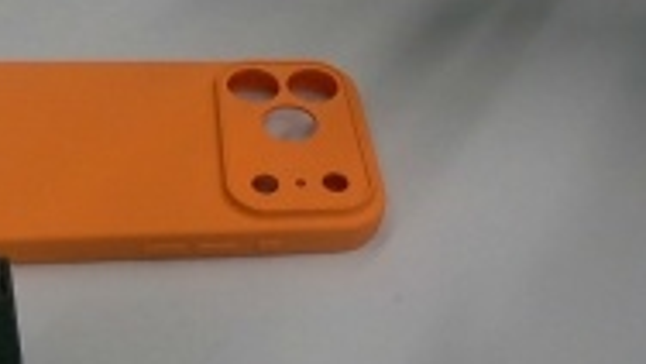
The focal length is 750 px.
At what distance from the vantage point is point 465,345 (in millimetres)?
199

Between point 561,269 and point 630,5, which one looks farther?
point 630,5

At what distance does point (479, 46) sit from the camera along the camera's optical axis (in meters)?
0.298

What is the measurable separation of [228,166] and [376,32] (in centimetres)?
10.8

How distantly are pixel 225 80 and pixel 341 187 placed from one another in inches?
2.14

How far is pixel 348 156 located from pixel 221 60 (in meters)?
0.074

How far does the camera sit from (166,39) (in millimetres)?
276

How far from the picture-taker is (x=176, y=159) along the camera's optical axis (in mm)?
217

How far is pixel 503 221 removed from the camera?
0.234 m

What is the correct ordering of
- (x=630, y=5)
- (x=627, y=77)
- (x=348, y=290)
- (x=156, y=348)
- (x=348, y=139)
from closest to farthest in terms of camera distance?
1. (x=156, y=348)
2. (x=348, y=290)
3. (x=348, y=139)
4. (x=627, y=77)
5. (x=630, y=5)

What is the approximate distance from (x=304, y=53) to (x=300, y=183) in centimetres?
8.1

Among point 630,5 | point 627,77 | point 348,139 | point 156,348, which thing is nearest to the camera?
point 156,348

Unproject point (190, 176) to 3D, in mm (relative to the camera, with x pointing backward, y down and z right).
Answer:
(-213, -1, -38)

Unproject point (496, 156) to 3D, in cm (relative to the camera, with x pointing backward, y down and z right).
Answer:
(-25.4, -0.8, 5.9)

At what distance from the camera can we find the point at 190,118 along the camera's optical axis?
22.9 centimetres

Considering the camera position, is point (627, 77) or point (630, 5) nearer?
point (627, 77)

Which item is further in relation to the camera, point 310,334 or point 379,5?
point 379,5

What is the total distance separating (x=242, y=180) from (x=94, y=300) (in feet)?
0.170

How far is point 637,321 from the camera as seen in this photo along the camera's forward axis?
212mm

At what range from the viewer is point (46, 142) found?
216mm

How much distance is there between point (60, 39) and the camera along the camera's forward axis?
269 mm

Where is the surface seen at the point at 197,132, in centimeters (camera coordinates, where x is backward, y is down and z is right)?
(-22.6, -1.5, -3.8)

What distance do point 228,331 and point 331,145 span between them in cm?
6.6
